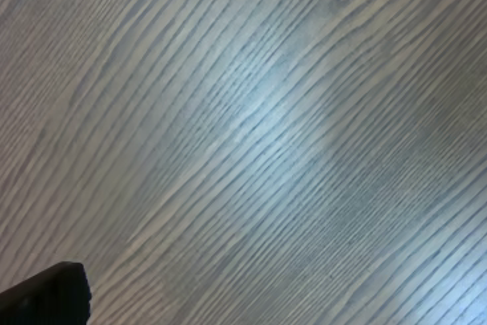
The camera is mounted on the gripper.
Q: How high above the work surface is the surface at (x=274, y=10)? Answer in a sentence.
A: Relative to the work surface, the height of the surface at (x=274, y=10) is 0.000 m.
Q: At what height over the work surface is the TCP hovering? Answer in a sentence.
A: The tool tip's height over the work surface is 0.252 m.
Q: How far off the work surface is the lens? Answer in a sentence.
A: The lens's height over the work surface is 0.341 m.
